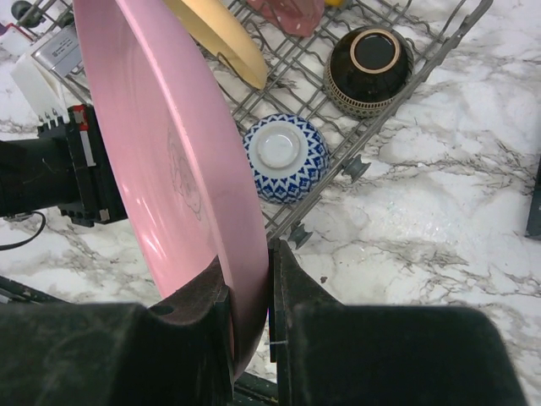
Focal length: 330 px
For this image, is pixel (251, 134) less than 900mm away from the camera?
A. Yes B. No
-> A
For this image, is pixel (344, 123) less than 850mm away from the camera?
A. Yes B. No
-> A
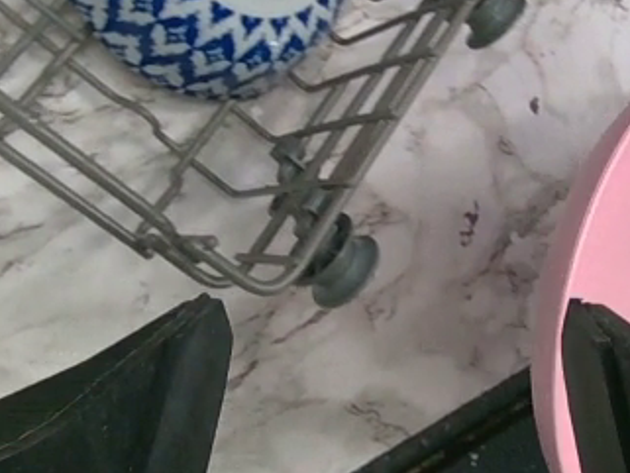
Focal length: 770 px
For this image, is pixel (307, 179) less than 600mm away from the camera?
A. No B. Yes
-> B
For this image, is pixel (305, 385) less than 200mm away from the camera?
A. Yes B. No
-> B
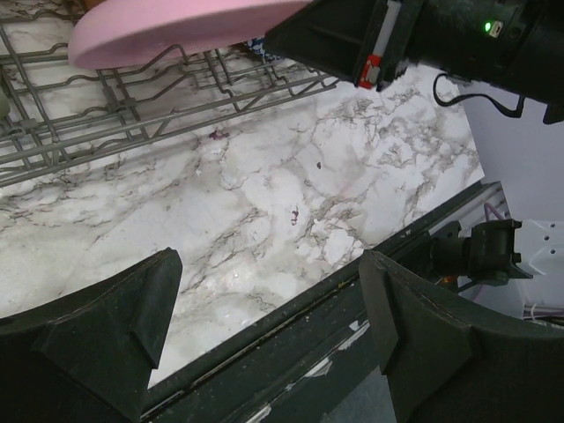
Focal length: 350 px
For this image, is pixel (211, 409) less than 700mm away from the camera?
A. No B. Yes
-> B
For this image, is pixel (162, 115) less than 100mm away from the camera?
A. No B. Yes
-> A
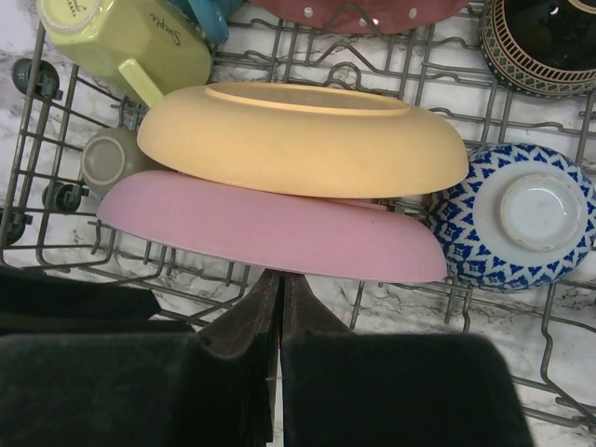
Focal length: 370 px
For this image, is pixel (527, 240) less than 400mm away from the camera?
A. No B. Yes
-> B
For this image, is pixel (51, 296) less than 90mm away from the camera?
A. Yes B. No
-> B
